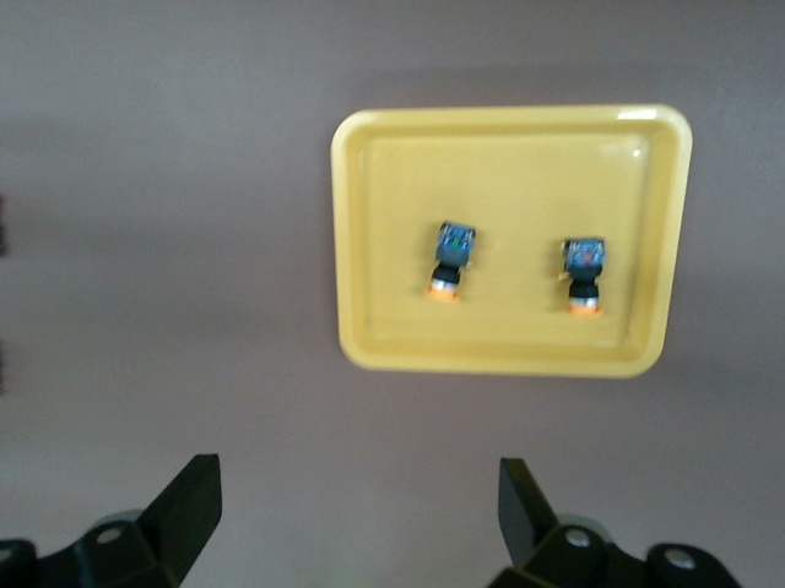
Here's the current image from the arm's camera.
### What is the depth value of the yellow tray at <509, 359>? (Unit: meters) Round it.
0.50 meters

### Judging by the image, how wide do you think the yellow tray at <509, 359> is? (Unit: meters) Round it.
0.34 meters

